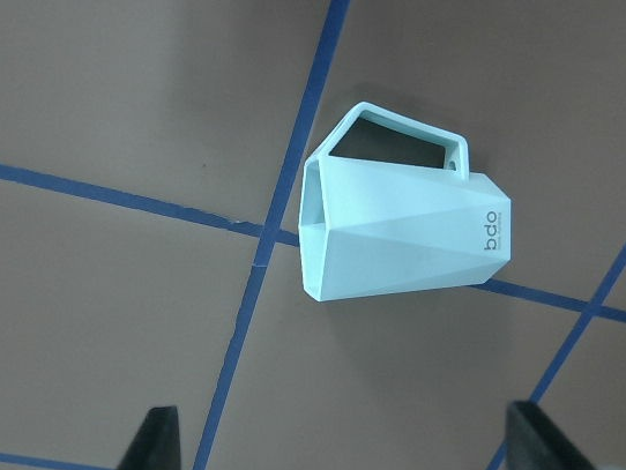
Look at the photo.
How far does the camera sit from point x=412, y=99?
about 13.0 in

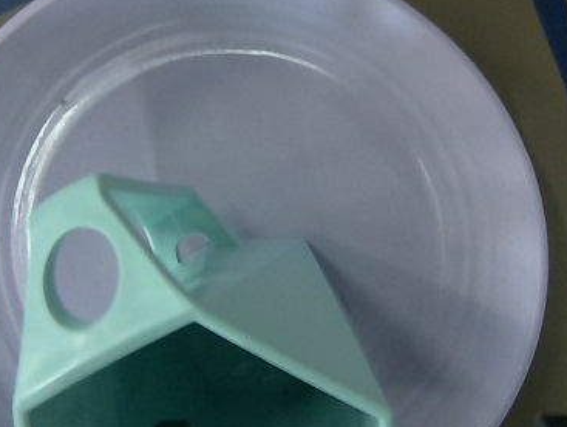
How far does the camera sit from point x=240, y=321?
about 6.5 in

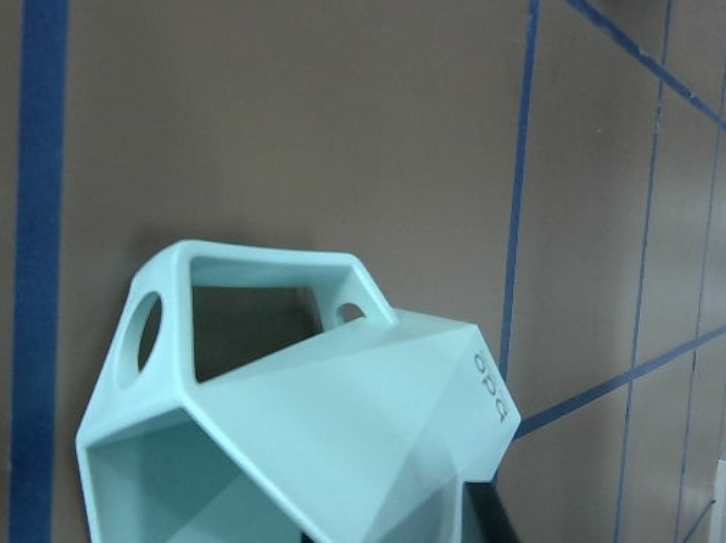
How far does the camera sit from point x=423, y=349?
about 7.9 in

